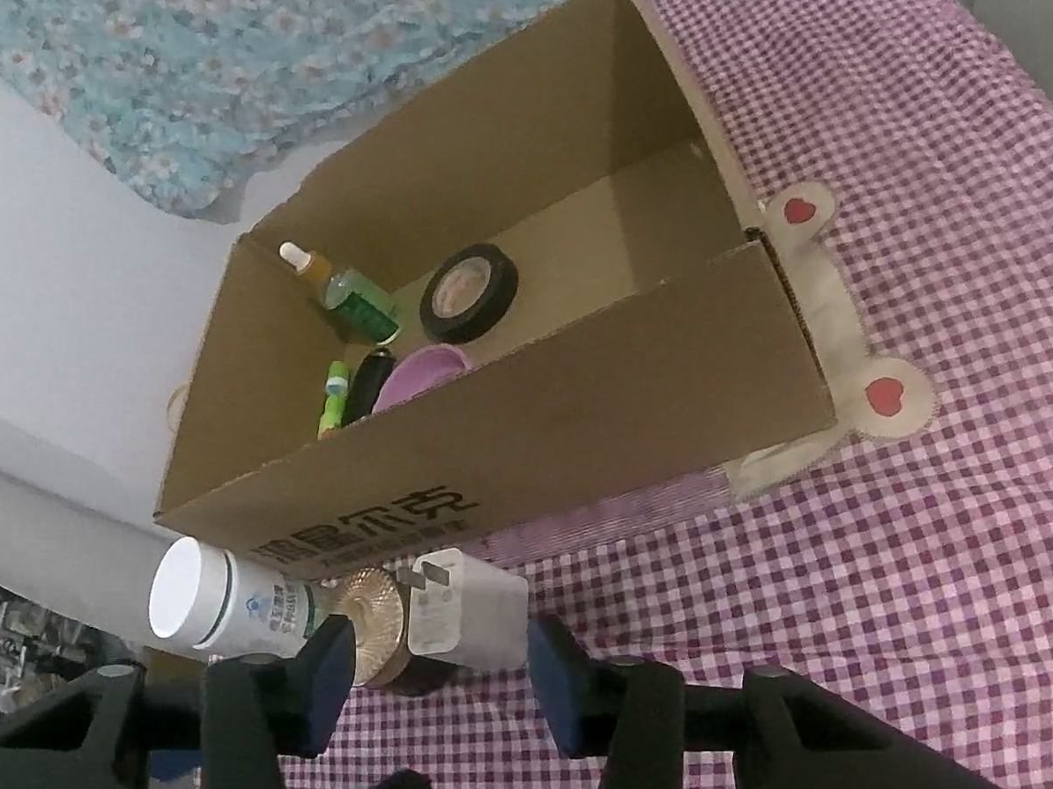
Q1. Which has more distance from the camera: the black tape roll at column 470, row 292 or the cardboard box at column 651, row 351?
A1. black tape roll

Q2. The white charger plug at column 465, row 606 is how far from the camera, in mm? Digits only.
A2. 240

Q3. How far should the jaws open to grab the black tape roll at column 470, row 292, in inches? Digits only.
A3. 2.5

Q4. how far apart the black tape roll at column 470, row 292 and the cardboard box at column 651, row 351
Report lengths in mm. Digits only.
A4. 219

